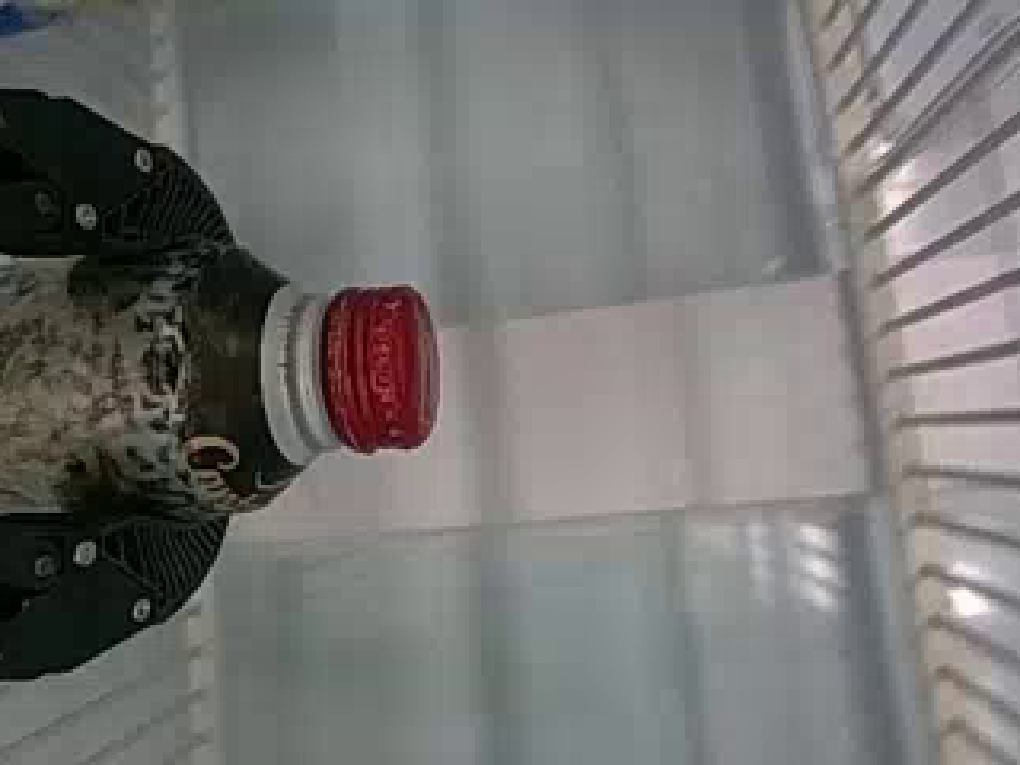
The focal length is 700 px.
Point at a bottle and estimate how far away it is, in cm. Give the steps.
Location: (135, 387)
Edge pixels: (157, 256), (157, 511)
Span in the image = 511 − 256 = 255 px
Physical span ≈ 5.7 cm
Depth = focal length × physical span ÷ span in the image = 700 × 5.7 ÷ 255 = 15.6 cm
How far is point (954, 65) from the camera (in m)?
0.19
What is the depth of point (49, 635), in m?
0.12
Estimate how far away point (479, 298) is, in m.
0.31
